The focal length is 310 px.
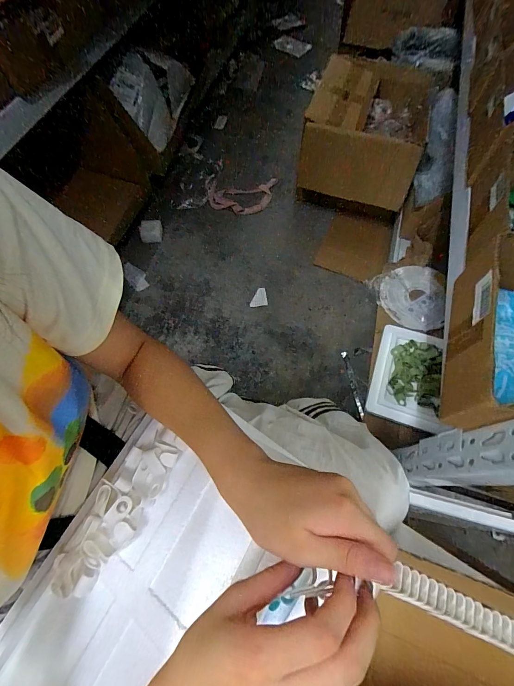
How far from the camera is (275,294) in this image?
948 millimetres

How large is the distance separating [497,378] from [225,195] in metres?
1.000

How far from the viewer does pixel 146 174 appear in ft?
3.445

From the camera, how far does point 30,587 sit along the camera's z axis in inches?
12.09

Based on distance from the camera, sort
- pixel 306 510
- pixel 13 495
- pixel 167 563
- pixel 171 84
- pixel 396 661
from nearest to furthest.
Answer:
pixel 306 510 < pixel 13 495 < pixel 167 563 < pixel 396 661 < pixel 171 84

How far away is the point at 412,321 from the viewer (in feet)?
2.520

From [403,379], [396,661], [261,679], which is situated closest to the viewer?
[261,679]

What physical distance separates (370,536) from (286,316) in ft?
2.485

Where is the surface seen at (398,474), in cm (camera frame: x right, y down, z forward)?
(16.3, 15.1, 36.0)

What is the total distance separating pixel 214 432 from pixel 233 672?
5.31 inches

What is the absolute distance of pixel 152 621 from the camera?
0.261m

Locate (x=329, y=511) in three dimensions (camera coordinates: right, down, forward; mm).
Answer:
(44, 103, 191)

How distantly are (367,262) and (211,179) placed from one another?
2.029 ft

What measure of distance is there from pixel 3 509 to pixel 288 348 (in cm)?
71.0

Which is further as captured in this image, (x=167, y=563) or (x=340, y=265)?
(x=340, y=265)

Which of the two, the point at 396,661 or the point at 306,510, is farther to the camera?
the point at 396,661

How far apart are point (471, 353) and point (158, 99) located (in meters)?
1.082

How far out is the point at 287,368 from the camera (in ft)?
2.834

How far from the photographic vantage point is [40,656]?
276mm

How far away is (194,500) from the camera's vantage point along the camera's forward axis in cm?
30.6

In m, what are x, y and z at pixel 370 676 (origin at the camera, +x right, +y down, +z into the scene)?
(0.123, 0.360, 0.338)

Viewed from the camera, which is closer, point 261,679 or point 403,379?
point 261,679

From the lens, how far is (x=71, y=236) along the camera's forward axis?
25.3 centimetres
